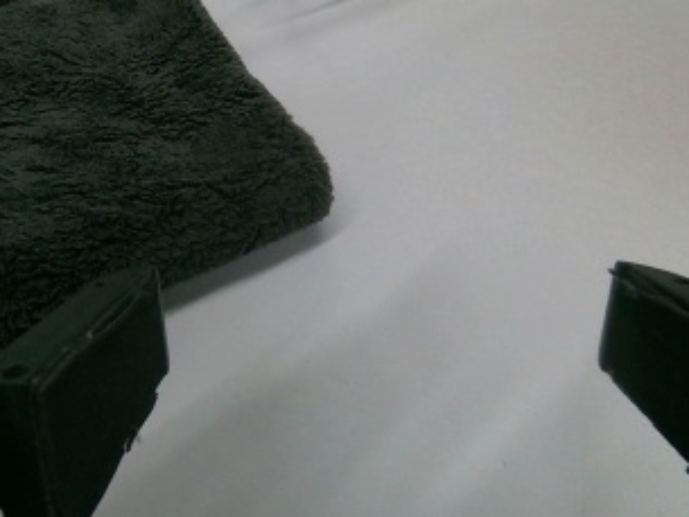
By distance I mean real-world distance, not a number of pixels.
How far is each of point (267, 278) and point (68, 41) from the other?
0.113 m

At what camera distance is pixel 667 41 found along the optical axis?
0.258 meters

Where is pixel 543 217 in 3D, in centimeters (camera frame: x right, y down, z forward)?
(7.3, -1.5, 18.1)

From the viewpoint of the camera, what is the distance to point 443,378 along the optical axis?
14.2 cm

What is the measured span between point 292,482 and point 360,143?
0.123 m

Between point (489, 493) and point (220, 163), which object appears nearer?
point (489, 493)

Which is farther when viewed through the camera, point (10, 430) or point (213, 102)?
point (213, 102)

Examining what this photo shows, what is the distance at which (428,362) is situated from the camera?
14.4 cm

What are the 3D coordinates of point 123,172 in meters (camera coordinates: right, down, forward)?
(-0.064, -0.025, 0.140)

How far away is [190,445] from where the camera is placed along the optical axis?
4.89 inches

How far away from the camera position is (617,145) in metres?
0.208

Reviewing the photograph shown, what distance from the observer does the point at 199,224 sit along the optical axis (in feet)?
0.454

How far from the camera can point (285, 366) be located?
139mm

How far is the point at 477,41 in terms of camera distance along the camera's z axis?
0.782ft

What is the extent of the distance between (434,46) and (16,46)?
17.2 centimetres

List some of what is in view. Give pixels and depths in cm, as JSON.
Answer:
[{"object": "cloth", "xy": [46, 177], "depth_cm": 13.6}]

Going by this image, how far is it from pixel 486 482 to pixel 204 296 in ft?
0.308

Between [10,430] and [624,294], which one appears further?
[624,294]
